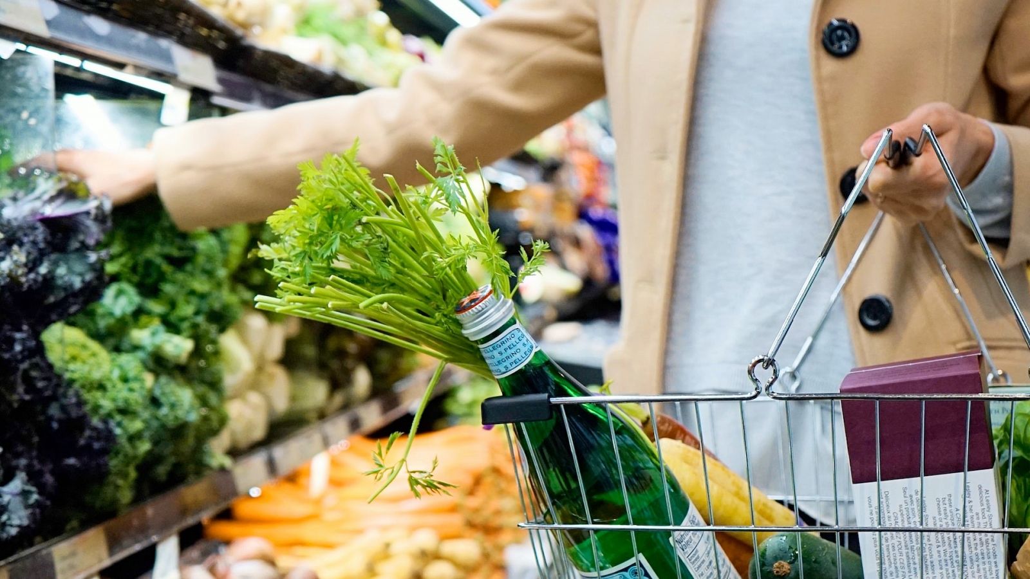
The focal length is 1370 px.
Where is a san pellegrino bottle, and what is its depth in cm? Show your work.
Location: (591, 465)
Endpoints: (463, 300), (682, 578)
Span in pixels = √((682 − 463)² + (578 − 300)²) = 354 px
Actual span ≈ 22.0 cm
Distance from the camera = focal length × actual span ÷ span in pixels = 1370 × 22.0 ÷ 354 = 85.1 cm
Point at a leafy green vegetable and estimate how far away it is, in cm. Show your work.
Location: (389, 266)
Endpoints: (324, 161), (444, 488)
Span in pixels = √((444 − 324)² + (488 − 161)²) = 348 px
Actual span ≈ 19.5 cm
Distance from the camera = focal length × actual span ÷ span in pixels = 1370 × 19.5 ÷ 348 = 76.8 cm
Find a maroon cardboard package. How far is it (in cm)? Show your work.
Location: (911, 418)
Endpoints: (844, 431), (986, 407)
Span in pixels = √((986 − 844)² + (431 − 407)²) = 144 px
Actual span ≈ 8.1 cm
Distance from the camera = focal length × actual span ÷ span in pixels = 1370 × 8.1 ÷ 144 = 77.1 cm
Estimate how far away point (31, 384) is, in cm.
105.0
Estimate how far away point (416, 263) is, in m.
0.757
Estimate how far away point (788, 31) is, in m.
1.185
